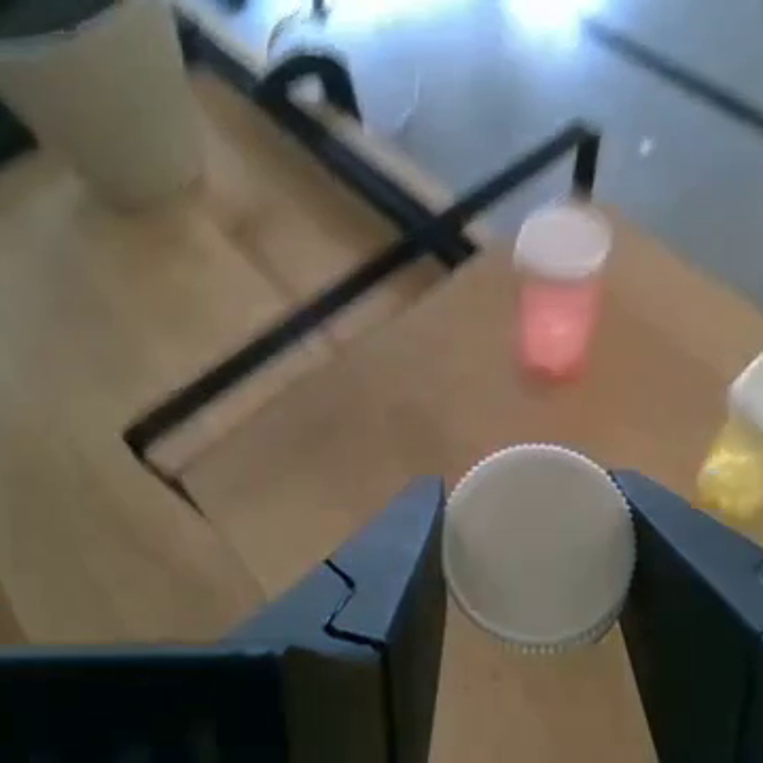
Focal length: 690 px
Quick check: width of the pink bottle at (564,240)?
2.6cm
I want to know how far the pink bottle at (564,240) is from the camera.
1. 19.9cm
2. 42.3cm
1. 19.9cm
